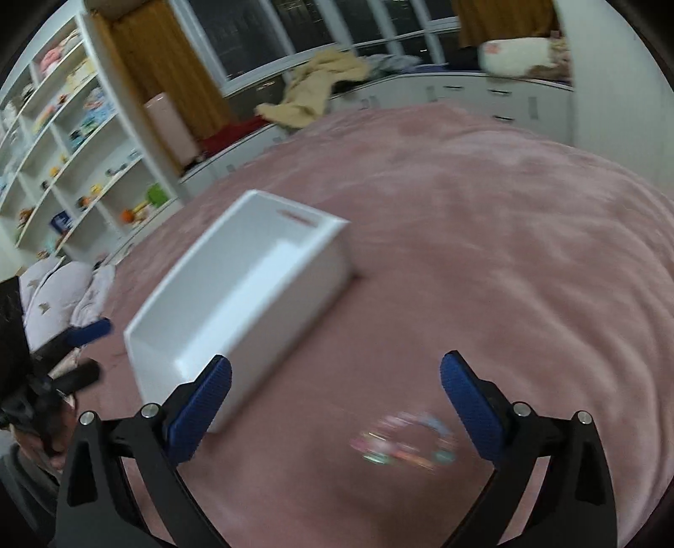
The spot at pixel (123, 208): less than 2.4 m from camera? -> Yes.
The white bin at (262, 303) is it farther from camera than the pink bed cover at (485, 261)? -> No.
hey which is further back, the spot at pixel (365, 265) or the spot at pixel (242, 401) -> The spot at pixel (365, 265).
What distance separates the white bin at (262, 303) from the pink bed cover at (485, 261)? -> 0.245 m.
Relative to the camera, is the spot at pixel (538, 350) nearer than the spot at pixel (450, 320)? -> Yes.
Which is the more distant of the spot at pixel (510, 409) and the spot at pixel (327, 490)? -> The spot at pixel (327, 490).
If you stretched a string from the spot at pixel (242, 401) straight to the spot at pixel (510, 409), how long would it be? -> 0.281 m.
